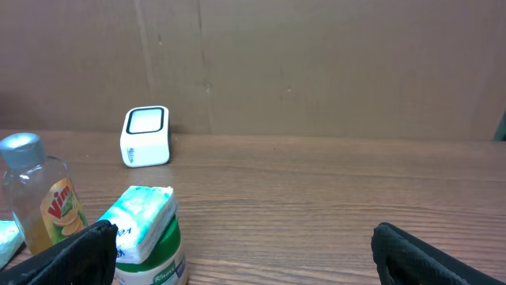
In the photo, the bottle seen at x=39, y=193 is found to the left of the gripper.
Projected onto the approach axis, the distance from the fingertips to the bottle seen at x=39, y=193 comes to 133 mm.
